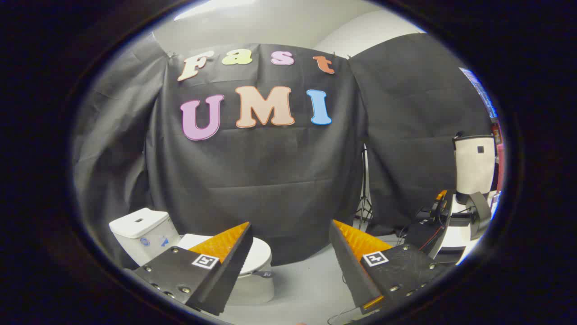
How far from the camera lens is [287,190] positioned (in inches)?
34.54

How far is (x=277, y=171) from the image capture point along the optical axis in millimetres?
871

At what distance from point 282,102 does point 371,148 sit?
0.740 meters

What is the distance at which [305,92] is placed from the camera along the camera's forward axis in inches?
35.43

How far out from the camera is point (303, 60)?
35.43 inches

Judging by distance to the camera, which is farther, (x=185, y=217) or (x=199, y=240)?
(x=185, y=217)

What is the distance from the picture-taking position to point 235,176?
82.2cm

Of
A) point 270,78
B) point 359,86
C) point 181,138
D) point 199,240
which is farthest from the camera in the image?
point 359,86

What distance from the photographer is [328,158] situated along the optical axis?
3.026 ft

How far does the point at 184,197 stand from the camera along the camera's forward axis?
742 millimetres

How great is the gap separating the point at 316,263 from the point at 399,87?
5.293 feet

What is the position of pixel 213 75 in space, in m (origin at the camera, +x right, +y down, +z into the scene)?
(-0.544, -0.735, 0.715)

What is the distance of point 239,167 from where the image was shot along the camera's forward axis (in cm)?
82.6

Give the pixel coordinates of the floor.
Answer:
(310, 289)

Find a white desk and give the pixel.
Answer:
(455, 239)

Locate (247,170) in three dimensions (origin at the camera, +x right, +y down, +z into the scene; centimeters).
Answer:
(-26.2, 1.6, 83.6)

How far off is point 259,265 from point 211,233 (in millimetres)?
556

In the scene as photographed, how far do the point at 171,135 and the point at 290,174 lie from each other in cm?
86.4

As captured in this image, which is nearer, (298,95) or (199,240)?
(199,240)
